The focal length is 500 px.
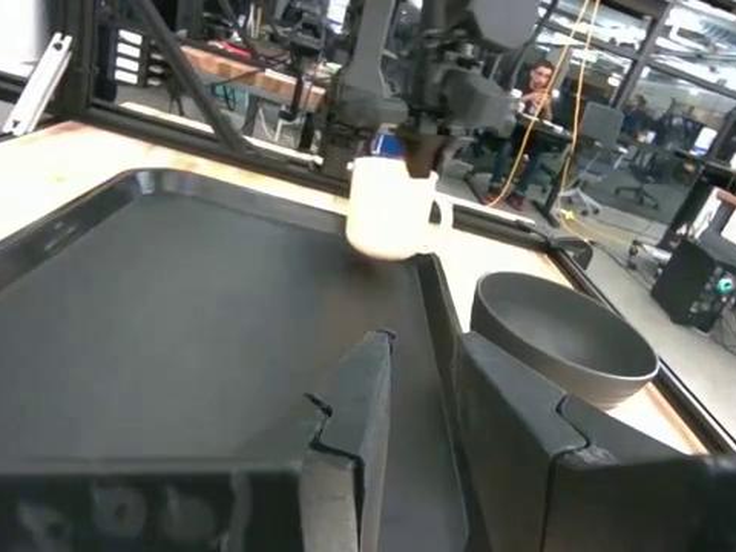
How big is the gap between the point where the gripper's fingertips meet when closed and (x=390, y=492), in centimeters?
20.8

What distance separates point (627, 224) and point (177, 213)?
177.67 inches

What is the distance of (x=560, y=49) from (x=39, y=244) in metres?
4.225

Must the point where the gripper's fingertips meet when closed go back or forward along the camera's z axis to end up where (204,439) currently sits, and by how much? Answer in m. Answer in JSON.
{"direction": "forward", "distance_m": 0.175}

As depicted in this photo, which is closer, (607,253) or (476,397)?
(476,397)

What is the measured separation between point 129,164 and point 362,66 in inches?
12.62

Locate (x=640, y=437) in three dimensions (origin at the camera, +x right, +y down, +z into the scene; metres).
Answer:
(0.034, 0.020, 0.060)

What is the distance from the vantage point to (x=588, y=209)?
426.0 centimetres

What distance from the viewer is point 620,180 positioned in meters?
4.163

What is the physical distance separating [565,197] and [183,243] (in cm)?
425.7

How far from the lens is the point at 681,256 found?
3.211m

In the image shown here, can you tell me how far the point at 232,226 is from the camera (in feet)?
1.768

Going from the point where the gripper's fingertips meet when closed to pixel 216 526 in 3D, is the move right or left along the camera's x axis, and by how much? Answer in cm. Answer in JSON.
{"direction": "left", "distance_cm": 2.5}

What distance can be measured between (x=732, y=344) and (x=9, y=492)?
3863 mm

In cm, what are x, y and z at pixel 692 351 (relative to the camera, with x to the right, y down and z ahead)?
(186.1, 43.5, 278.3)

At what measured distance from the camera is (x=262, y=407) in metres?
0.318

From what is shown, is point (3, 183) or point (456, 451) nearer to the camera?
point (456, 451)

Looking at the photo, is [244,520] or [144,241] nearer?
[244,520]

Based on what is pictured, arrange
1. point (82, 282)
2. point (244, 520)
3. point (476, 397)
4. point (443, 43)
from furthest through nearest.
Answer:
point (443, 43)
point (82, 282)
point (476, 397)
point (244, 520)

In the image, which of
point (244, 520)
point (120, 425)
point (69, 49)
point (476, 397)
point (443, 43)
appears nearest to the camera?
point (244, 520)

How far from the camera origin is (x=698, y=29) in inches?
149.39

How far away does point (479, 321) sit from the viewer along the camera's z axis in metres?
0.382

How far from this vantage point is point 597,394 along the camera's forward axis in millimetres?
345

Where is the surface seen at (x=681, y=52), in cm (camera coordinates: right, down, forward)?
(248.8, -177.0, 384.5)

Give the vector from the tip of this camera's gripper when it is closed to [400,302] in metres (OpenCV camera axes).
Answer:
(0.019, 0.008, 0.387)

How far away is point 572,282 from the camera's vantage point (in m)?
0.708

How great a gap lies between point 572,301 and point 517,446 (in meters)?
0.425
